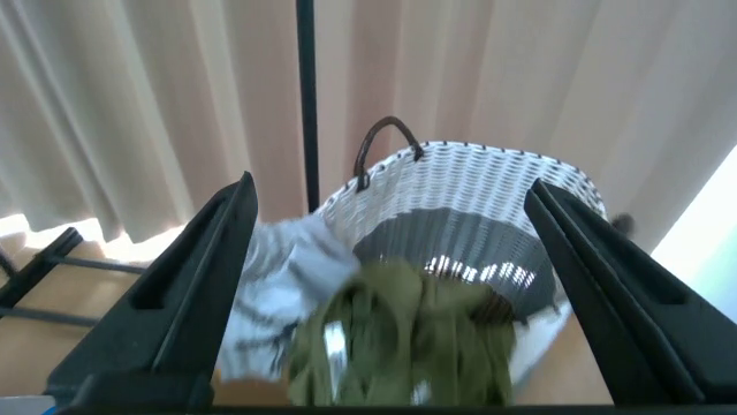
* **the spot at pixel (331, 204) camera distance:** 49.5 centimeters
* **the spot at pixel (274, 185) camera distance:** 85.9 centimeters
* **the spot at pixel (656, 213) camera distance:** 82.2 centimeters
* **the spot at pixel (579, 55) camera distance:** 61.8 centimeters
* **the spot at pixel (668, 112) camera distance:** 67.4 centimeters
